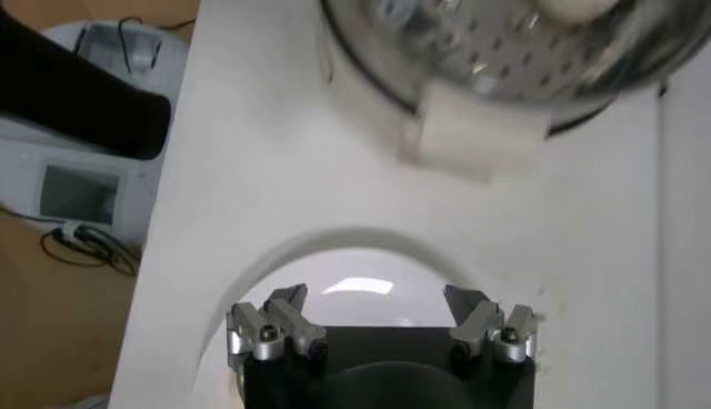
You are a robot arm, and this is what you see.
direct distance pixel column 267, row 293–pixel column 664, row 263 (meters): 0.463
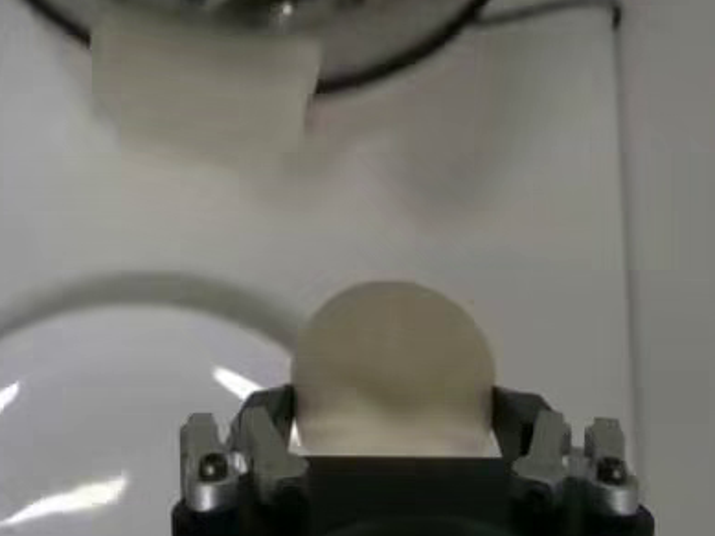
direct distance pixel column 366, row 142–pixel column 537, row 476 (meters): 0.332
